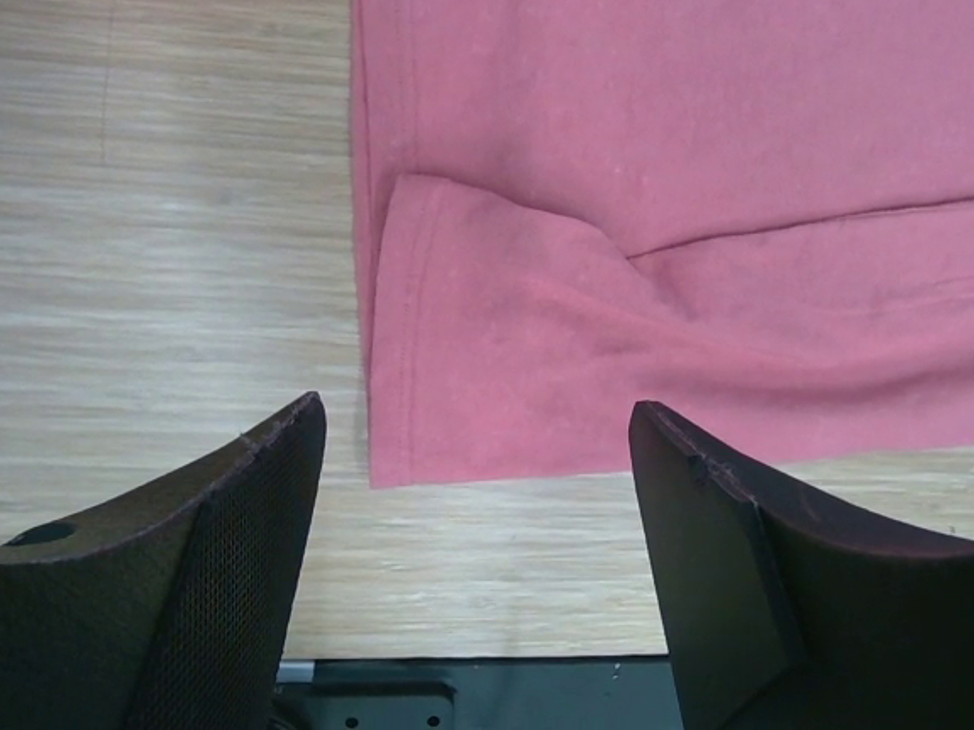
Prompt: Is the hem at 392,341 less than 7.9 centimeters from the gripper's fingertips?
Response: No.

